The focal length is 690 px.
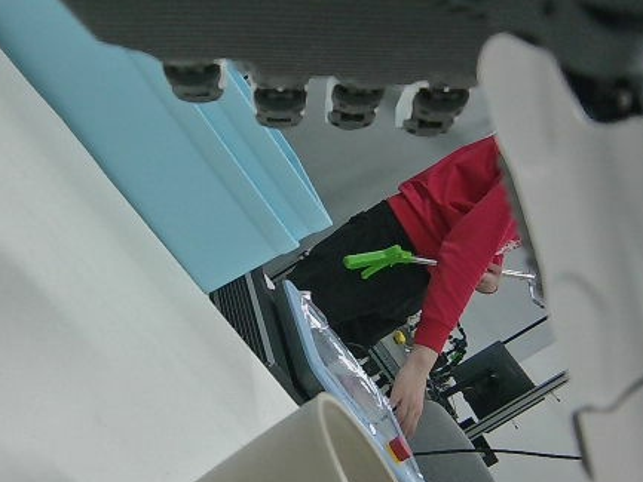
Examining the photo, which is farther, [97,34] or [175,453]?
[175,453]

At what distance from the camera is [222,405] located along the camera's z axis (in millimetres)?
455

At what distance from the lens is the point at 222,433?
426mm

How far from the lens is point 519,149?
0.265ft

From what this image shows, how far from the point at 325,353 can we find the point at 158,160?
0.405 metres

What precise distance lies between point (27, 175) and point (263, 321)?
0.450 meters

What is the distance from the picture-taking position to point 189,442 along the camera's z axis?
0.376 meters

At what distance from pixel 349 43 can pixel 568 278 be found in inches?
1.58

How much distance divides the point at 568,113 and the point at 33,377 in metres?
0.258

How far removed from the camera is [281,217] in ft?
2.026

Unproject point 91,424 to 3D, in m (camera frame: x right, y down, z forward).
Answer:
(-0.101, 0.081, 0.297)

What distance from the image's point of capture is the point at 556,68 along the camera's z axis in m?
0.075

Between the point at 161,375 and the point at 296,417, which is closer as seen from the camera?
the point at 296,417

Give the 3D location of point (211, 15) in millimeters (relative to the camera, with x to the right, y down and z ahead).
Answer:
(-14, -28, 86)

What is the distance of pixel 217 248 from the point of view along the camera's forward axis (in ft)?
1.826

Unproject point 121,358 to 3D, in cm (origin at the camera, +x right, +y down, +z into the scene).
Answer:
(-10.7, 6.2, 36.0)

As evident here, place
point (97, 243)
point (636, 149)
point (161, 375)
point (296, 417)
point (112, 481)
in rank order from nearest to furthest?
1. point (636, 149)
2. point (296, 417)
3. point (112, 481)
4. point (161, 375)
5. point (97, 243)

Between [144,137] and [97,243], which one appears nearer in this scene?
[97,243]

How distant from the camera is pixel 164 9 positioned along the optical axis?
85mm

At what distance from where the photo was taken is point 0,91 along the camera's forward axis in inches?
16.57

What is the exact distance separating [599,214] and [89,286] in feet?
1.119

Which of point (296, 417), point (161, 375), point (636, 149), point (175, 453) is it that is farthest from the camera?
point (161, 375)
